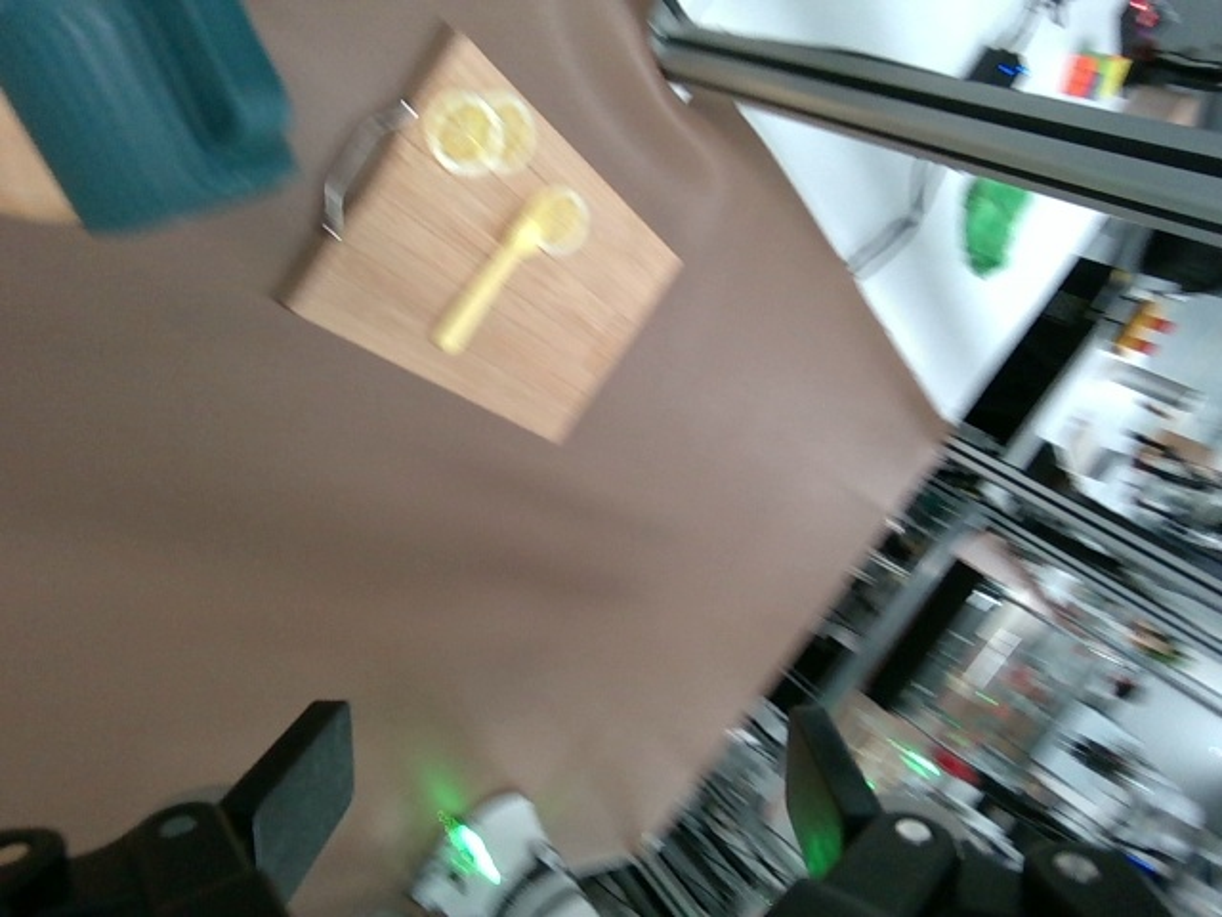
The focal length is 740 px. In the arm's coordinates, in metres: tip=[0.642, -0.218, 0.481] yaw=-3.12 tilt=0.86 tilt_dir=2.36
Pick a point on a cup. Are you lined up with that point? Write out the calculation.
Cup: pixel (134, 98)
Going straight down, the gripper lands at: (115, 203)
Error right in the picture ≈ -0.007 m, after correcting for the viewing angle (in raw pixels, the point is right of the landing spot)
Error up in the picture ≈ 0.103 m
Picture right, in the arm's axes = (cos(yaw), sin(yaw)) = (cos(-3.12), sin(-3.12)) = (-1.000, -0.022)
Picture up, in the arm's axes = (-sin(yaw), cos(yaw)) = (0.022, -1.000)
Move = error right * picture right + error up * picture up = -0.007 * (-1.000, -0.022) + 0.103 * (0.022, -1.000) = (0.009, -0.103) m
New position = tip + move = (0.642, -0.218) + (0.009, -0.103) = (0.651, -0.321) m
Distance to move = sqrt(0.009^2 + (-0.103)^2) = 0.103 m
Lined up (within 0.02 m)? 0.103 >= 0.02, so no
